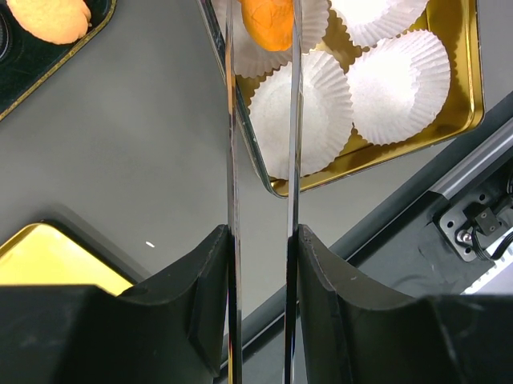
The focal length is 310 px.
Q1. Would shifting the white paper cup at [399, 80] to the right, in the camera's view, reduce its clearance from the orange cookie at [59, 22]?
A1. No.

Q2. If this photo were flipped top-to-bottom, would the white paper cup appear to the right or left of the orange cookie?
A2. Right.

